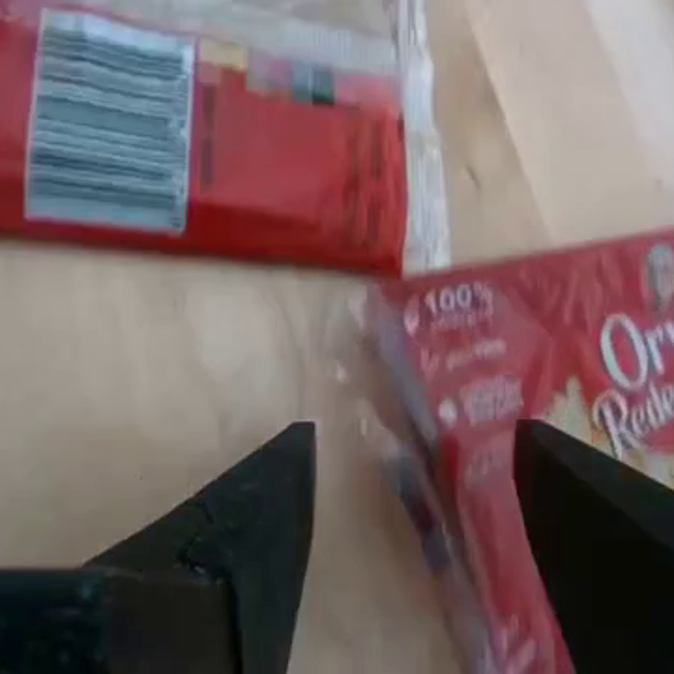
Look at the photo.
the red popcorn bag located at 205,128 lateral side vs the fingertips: left
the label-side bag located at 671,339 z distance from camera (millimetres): 150
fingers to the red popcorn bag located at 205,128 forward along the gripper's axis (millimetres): 29
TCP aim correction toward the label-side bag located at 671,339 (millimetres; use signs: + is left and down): [-68, -3]
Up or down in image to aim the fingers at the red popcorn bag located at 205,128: up
